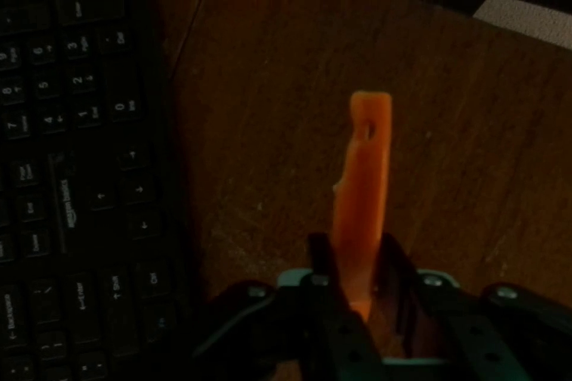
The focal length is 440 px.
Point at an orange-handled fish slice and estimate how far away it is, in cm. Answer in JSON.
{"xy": [362, 185], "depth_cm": 15.2}
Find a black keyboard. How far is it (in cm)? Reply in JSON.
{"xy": [55, 164], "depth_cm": 23.8}
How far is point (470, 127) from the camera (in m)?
0.242
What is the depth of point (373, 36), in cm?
24.6
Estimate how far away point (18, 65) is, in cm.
23.7
